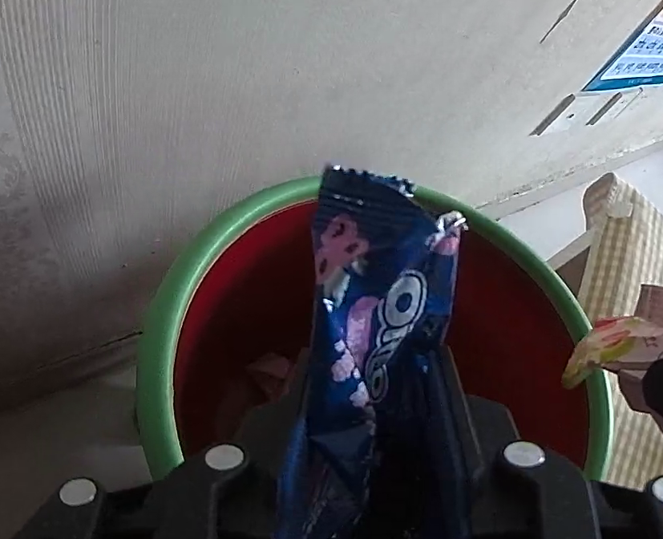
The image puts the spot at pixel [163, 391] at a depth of 18 cm.
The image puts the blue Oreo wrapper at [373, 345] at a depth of 11 cm.
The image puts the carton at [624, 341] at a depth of 15 cm.
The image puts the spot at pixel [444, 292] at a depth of 11 cm.
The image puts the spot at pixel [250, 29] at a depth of 25 cm.
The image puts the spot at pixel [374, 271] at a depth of 11 cm.
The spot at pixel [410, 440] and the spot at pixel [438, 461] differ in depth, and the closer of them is the spot at pixel [438, 461].
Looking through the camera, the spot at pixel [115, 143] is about 28 cm away.
